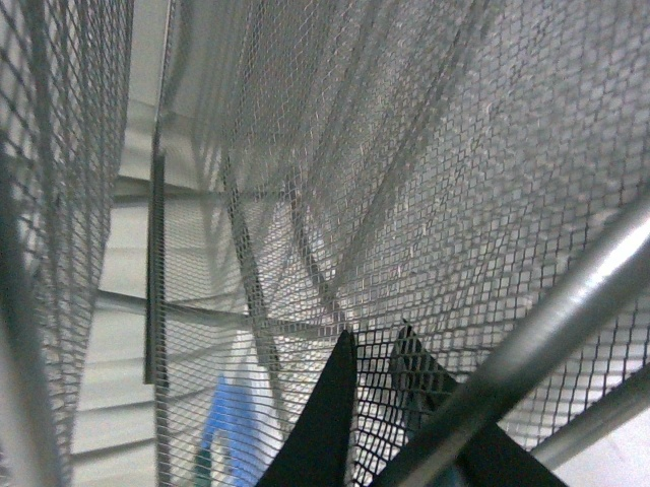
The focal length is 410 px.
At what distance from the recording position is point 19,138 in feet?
0.424

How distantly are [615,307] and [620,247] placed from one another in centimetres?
1.3

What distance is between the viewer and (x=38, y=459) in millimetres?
104

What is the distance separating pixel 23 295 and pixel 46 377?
0.081 ft

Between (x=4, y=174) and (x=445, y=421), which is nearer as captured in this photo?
(x=445, y=421)

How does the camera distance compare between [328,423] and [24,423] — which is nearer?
[328,423]

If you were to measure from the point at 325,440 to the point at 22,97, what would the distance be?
0.466ft

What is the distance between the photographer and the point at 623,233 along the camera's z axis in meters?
0.083

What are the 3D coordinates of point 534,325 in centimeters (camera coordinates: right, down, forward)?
(4.3, 1.6, 8.2)

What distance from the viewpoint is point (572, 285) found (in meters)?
0.084

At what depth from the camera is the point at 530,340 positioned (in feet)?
0.263

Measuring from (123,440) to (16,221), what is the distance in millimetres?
708

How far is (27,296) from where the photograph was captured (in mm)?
93

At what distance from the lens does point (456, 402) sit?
72 mm

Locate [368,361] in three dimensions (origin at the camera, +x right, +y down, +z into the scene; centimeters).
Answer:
(1.0, 2.6, 9.4)

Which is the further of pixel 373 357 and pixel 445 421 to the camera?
pixel 373 357

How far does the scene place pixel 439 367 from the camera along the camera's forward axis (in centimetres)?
8.1

